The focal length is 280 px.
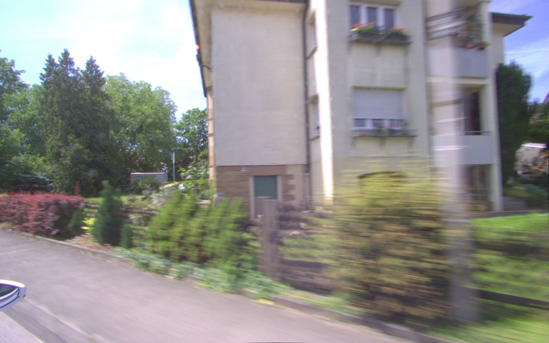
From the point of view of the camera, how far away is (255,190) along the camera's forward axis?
10.9 m

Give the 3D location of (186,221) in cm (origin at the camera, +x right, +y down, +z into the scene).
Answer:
(-130, 64, 417)

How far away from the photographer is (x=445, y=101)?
244 centimetres

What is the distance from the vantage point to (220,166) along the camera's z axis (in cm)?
1041

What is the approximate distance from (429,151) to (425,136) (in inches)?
20.9

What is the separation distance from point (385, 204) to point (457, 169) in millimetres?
672

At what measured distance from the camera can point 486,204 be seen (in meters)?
10.4

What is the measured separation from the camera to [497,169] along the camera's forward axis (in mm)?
10317

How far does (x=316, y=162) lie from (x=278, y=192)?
1864 mm

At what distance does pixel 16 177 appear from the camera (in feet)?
49.3

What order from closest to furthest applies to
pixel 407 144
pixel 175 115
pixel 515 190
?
pixel 407 144, pixel 515 190, pixel 175 115

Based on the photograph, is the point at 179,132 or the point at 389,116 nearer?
the point at 389,116

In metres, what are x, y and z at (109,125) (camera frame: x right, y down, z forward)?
(-14.24, -4.23, 24.11)

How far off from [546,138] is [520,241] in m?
9.79

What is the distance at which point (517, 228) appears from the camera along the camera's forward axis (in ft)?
22.7

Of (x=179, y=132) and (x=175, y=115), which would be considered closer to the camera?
(x=175, y=115)

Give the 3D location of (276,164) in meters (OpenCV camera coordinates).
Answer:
(0.07, -0.44, 10.81)

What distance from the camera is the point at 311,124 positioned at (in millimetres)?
10795

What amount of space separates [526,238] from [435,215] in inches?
209

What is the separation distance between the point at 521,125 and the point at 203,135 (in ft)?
135

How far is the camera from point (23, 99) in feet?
88.2

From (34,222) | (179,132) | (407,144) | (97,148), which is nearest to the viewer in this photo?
(34,222)
